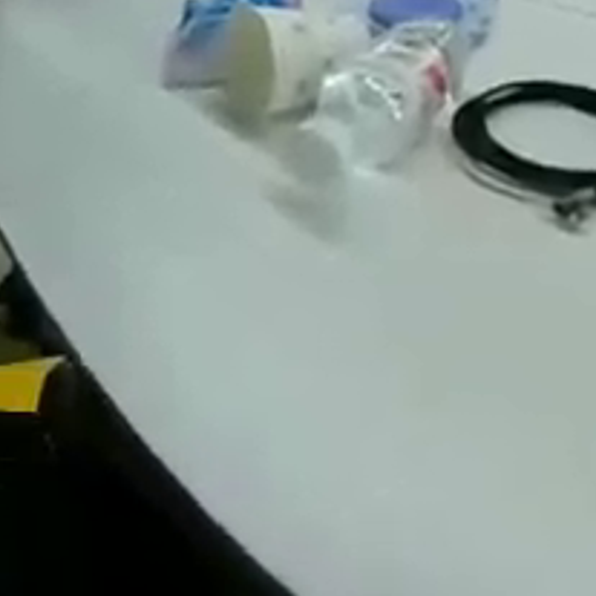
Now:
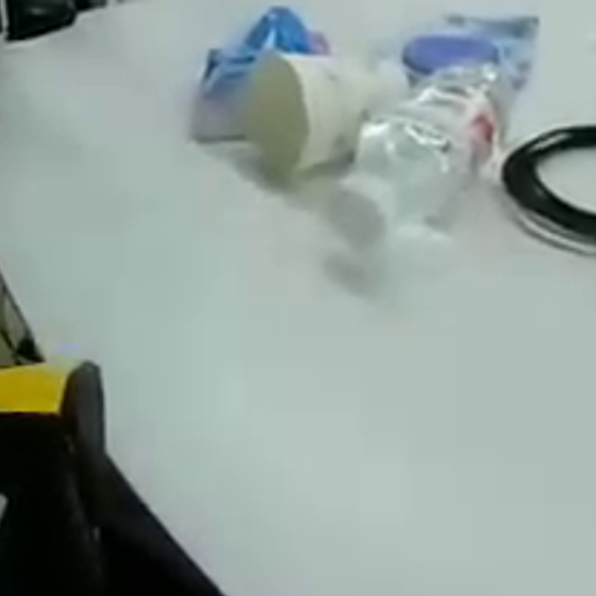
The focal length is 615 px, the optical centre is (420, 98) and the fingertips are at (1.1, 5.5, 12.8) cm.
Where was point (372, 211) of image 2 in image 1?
[332, 156]
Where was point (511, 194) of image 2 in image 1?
[459, 142]
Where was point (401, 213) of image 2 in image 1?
[356, 158]
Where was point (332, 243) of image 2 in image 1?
[294, 186]
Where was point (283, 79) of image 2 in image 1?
[254, 30]
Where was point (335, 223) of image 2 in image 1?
[297, 167]
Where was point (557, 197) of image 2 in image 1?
[503, 147]
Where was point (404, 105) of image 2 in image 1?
[363, 56]
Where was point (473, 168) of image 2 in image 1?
[425, 117]
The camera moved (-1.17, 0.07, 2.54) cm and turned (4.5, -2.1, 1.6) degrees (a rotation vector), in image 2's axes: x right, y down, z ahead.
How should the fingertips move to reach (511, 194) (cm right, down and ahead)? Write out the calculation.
In image 1: (459, 142)
Lens distortion: small
With the camera's turn undone = (459, 142) rotated by (-4.5, 2.1, -1.6) degrees = (484, 190)
Disparity in x = 484 - 511 = -27 px
Pixels from centre = 484 - 420 = 64 px
Depth = (focal length * move right - pixels from centre * move ahead) / disparity = (615 * (-1.17) - 64 * 2.54) / (-27) = (-719.55 - 162.56) / (-27) = -882.11 / (-27) = 32.7 cm
Right of the camera = (x - centre x) * depth / focal length = (511 - 420) * 32.7 / 615 = 4.8 cm
Down from the camera = (y - centre y) * depth / focal length = (194 - 98) * 32.7 / 615 = 5.1 cm
From the fingertips = (right, down, depth) - fingertips = (4.8, 5.1, 32.7) - (1.1, 5.5, 12.8) = (3.7, -0.4, 19.9) cm
Between the fingers? no
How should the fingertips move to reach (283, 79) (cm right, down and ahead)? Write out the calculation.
In image 1: (254, 30)
Lens distortion: small
With the camera's turn undone = (254, 30) rotated by (-4.5, 2.1, -1.6) degrees = (278, 83)
Disparity in x = 278 - 283 = -5 px, too small to triangulate
Depth by eye: about 33.5 cm
Right of the camera: about -7.6 cm
Down from the camera: about -1.1 cm
From the fingertips = (right, down, depth) - fingertips = (-7.6, -1.1, 33.5) - (1.1, 5.5, 12.8) = (-8.7, -6.6, 20.7) cm
Between the fingers? no
